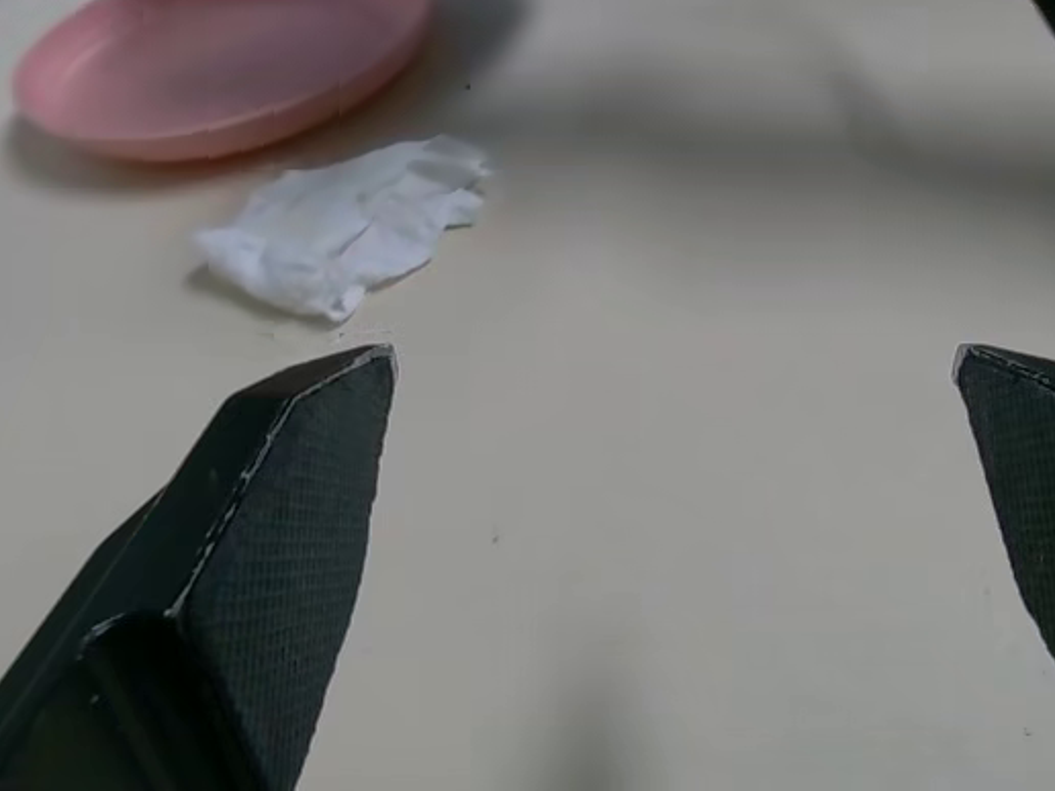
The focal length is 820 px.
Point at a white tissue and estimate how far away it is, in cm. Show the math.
Location: (326, 234)
Endpoints: (248, 292), (461, 141)
Apparent size = sqrt((461 - 248)**2 + (292 - 141)**2) = 261 px
Physical size ~ 9.6 cm
Depth = focal length * physical size / apparent size = 820 * 9.6 / 261 = 30.2 cm
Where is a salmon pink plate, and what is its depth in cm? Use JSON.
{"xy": [148, 50], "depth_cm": 42.2}
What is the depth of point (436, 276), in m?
0.278
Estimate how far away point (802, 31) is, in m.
0.369
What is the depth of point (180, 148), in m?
0.328
